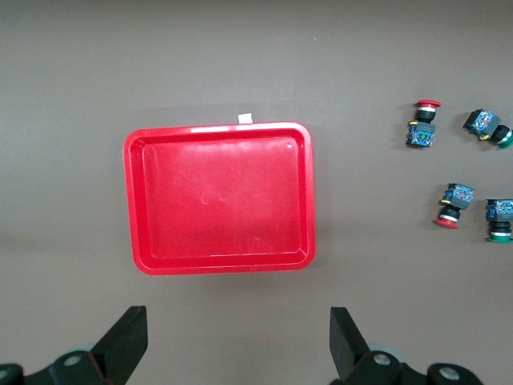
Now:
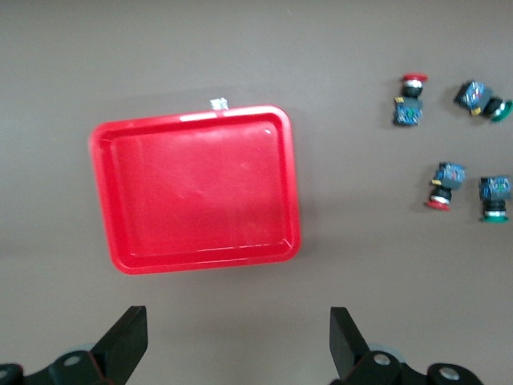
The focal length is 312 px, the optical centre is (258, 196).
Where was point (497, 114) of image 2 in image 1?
[503, 140]
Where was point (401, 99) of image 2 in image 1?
[415, 123]
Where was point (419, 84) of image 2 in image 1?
[432, 110]
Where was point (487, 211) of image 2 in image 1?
[493, 231]
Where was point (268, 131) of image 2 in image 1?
[289, 146]
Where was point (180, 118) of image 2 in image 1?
[208, 129]
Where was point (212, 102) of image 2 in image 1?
[239, 116]
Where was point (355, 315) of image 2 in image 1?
[363, 326]
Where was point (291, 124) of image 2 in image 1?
[312, 140]
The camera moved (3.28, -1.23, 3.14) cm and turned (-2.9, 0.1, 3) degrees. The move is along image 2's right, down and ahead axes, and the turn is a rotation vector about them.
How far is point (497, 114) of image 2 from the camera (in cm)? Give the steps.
Match in image 1: (503, 140)
Lens distortion: small
With the camera's turn undone = (503, 140) rotated by (2.9, -0.1, -3) degrees = (501, 111)
Parallax in x = 501 - 497 = 4 px, too small to triangulate
Depth by eye ≈ 49.7 cm
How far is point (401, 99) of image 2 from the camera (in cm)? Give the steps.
Match in image 1: (415, 123)
Lens distortion: small
With the camera's turn undone = (415, 123) rotated by (2.9, -0.1, -3) degrees = (412, 98)
Parallax in x = 412 - 401 = 11 px
Pixels from centre = 412 - 258 = 154 px
Depth = (focal length * move right - pixels from centre * move ahead) / parallax = (312 * 3.28 - 154 * 3.14) / 11 = (1023.36 - 483.56) / 11 = 539.8 / 11 = 49.1 cm
